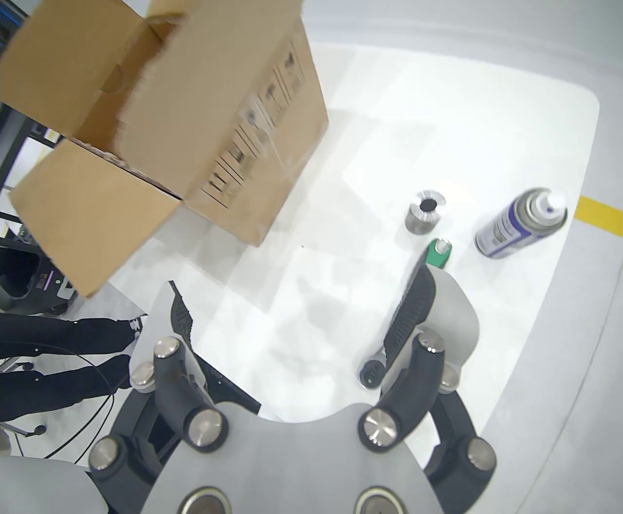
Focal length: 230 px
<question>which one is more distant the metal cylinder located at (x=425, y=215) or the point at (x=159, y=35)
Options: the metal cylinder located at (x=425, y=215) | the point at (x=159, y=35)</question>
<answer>the point at (x=159, y=35)</answer>
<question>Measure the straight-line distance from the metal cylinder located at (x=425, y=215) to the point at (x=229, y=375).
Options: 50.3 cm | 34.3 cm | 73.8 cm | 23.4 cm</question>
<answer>34.3 cm</answer>
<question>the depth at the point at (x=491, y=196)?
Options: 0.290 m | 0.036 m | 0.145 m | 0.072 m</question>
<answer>0.290 m</answer>
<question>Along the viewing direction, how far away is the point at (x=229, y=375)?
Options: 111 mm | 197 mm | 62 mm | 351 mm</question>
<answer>351 mm</answer>
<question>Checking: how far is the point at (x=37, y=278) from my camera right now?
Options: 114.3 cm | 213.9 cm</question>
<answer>114.3 cm</answer>
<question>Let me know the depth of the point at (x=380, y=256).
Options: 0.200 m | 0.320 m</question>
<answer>0.320 m</answer>
